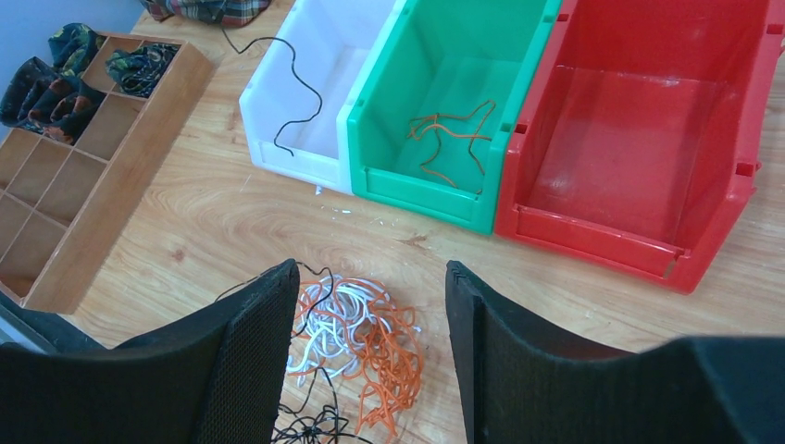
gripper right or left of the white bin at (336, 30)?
right
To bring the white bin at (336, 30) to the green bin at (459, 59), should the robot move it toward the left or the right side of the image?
right
